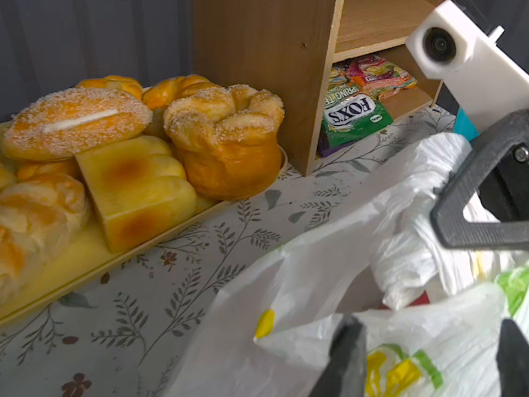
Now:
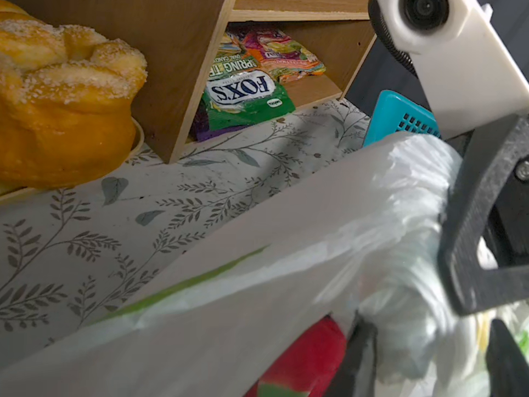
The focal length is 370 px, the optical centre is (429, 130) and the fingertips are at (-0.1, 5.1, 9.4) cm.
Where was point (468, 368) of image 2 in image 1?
[465, 283]
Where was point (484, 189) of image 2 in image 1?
[475, 169]
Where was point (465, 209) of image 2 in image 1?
[456, 183]
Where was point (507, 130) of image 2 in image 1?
[502, 125]
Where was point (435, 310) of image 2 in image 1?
[430, 245]
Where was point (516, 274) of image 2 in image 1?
[503, 226]
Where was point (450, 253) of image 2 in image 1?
[437, 211]
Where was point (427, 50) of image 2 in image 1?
[448, 75]
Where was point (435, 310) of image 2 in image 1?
[430, 245]
